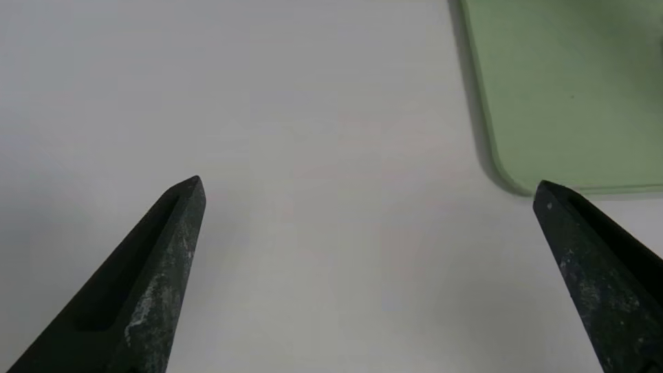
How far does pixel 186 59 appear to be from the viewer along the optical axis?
1.061 ft

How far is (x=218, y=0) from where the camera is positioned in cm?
34.5

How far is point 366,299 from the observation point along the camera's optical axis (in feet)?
0.933

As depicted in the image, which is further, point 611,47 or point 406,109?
point 611,47

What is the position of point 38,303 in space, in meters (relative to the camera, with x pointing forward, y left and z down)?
(0.255, 0.171, 0.069)

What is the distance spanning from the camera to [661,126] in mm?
367

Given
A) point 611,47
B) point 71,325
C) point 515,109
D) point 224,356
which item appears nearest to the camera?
point 71,325

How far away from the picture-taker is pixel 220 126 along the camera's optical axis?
0.310 m

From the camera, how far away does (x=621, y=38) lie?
39.4cm

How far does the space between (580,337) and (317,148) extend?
0.737 ft

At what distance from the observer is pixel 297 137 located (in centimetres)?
31.6

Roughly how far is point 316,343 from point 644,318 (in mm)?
218

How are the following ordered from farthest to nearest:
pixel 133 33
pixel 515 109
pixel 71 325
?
1. pixel 515 109
2. pixel 133 33
3. pixel 71 325

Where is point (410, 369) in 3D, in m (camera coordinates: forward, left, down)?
(0.274, -0.050, 0.115)

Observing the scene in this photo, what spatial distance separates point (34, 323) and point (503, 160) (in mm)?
320

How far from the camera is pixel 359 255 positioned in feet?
0.964

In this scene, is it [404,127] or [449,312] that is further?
[404,127]

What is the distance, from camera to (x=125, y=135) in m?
0.298

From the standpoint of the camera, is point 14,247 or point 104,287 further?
point 14,247

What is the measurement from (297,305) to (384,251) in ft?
0.223

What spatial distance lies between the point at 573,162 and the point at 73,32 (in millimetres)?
382

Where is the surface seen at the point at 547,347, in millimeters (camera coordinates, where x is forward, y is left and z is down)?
(291, -146, 109)

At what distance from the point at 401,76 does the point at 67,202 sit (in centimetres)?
24.9
